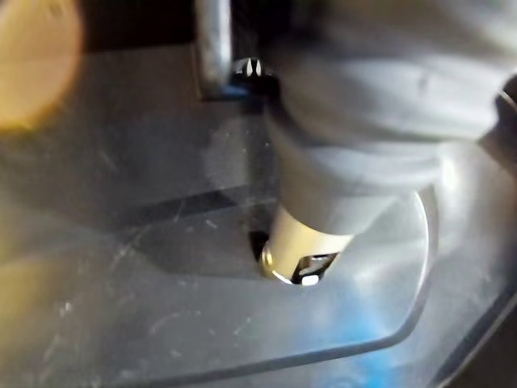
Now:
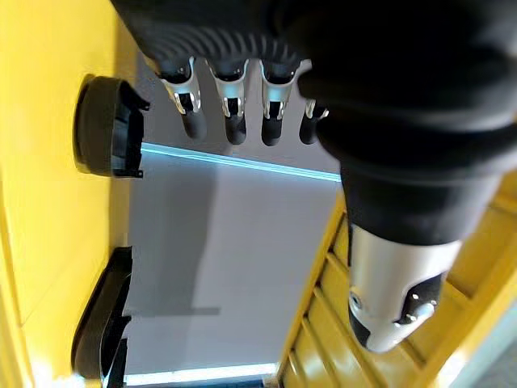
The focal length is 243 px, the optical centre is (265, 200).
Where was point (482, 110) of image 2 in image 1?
moved
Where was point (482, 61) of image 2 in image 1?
moved
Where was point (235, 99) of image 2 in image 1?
moved
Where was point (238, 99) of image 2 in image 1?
moved
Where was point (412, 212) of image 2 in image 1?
on the gripper
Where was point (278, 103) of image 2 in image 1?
moved
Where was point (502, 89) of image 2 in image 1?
moved
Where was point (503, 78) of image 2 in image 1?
moved
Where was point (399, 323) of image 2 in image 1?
on the gripper
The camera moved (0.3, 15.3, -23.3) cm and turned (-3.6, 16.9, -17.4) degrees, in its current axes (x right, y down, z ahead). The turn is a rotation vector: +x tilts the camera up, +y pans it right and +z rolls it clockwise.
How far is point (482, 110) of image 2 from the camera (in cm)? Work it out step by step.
Same point in image 1: it moved, so can't triangulate
Estimated depth ≈ 4.5 cm
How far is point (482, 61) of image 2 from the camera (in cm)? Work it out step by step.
Same point in image 1: it moved, so can't triangulate
Estimated depth ≈ 4.2 cm
